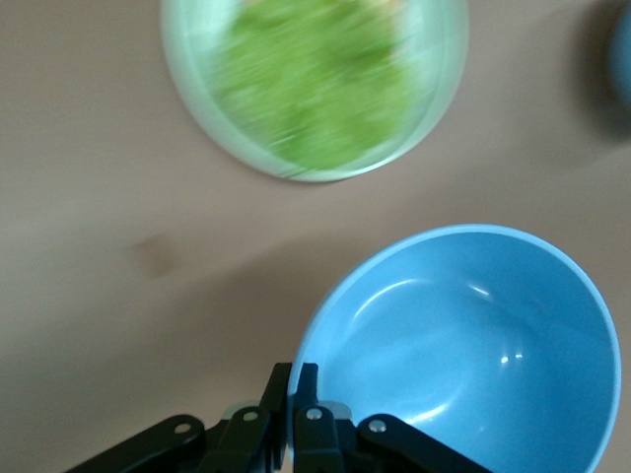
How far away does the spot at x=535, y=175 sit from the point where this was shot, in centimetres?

33.8 cm

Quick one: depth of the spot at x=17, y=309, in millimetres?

275 mm

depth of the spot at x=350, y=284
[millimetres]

146 mm

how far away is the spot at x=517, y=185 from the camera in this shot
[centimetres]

33.6 cm

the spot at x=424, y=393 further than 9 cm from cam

yes

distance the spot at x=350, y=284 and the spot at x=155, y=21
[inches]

9.5 in

